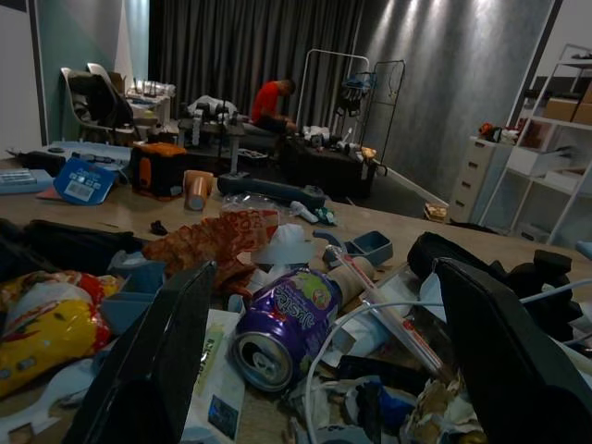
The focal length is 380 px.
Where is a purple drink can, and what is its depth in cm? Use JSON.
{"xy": [282, 330], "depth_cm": 28.6}
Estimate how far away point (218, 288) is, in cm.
38.4
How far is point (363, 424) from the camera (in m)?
0.270
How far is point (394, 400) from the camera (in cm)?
28.7
